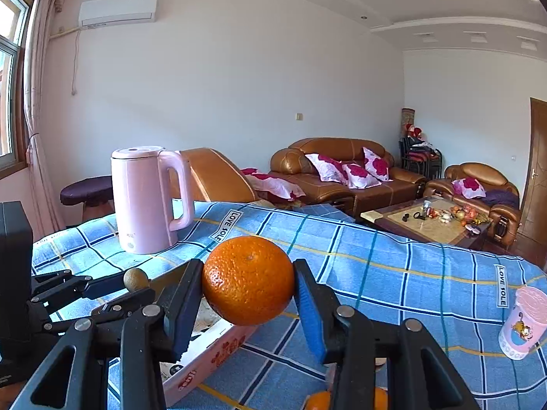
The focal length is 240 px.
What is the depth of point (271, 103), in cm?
252.9
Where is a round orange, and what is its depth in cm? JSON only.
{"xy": [317, 398], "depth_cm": 16.4}
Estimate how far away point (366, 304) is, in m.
0.313
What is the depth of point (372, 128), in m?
3.213
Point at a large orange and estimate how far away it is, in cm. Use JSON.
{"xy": [248, 276], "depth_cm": 9.9}
